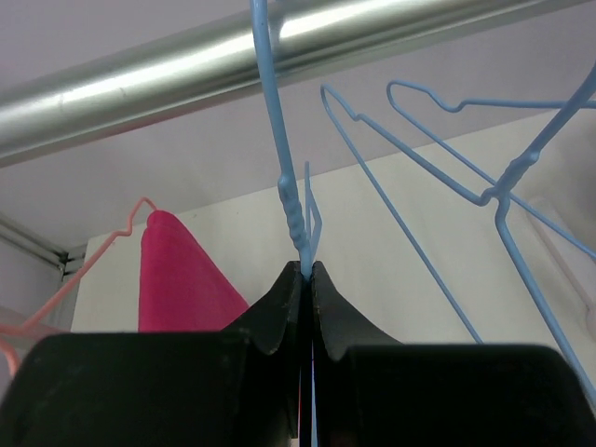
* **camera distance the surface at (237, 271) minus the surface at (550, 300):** 5.2 in
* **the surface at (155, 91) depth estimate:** 3.6 in
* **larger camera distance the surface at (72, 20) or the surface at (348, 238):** the surface at (348, 238)
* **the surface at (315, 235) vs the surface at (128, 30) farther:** the surface at (315, 235)
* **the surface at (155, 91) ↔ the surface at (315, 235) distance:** 20.1 in
